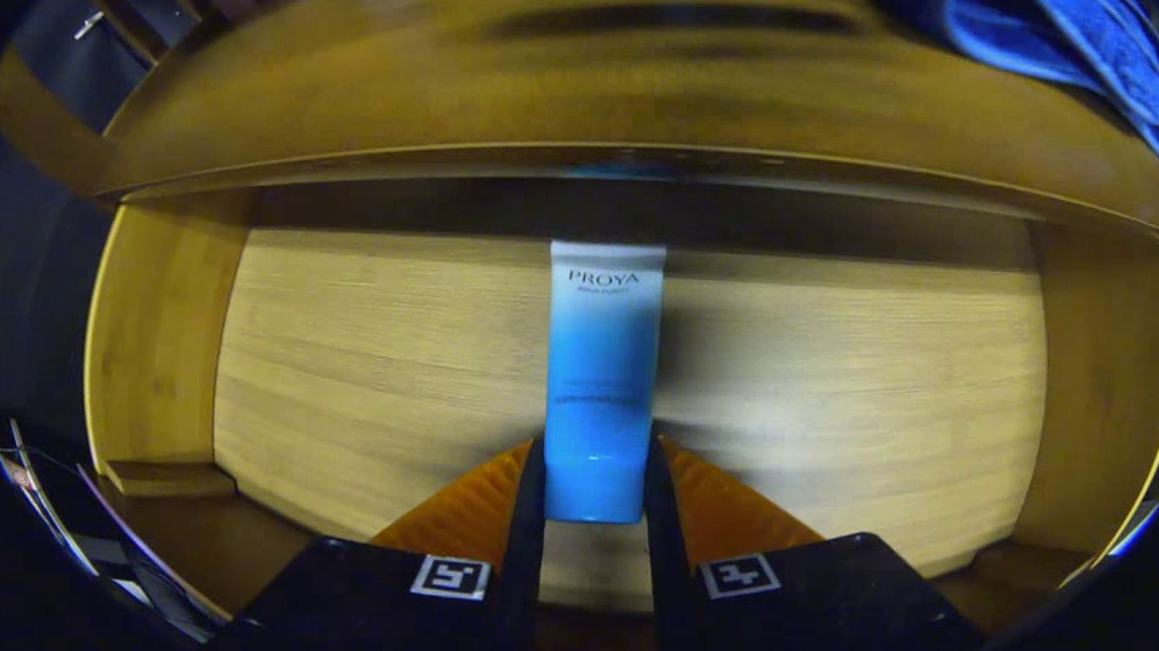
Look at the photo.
The span of the blue-and-white cosmetic tube at (604, 336) from edge to edge is 3.1 cm.
The distance between the camera and the blue-and-white cosmetic tube at (604, 336) comes out to 12.9 cm.
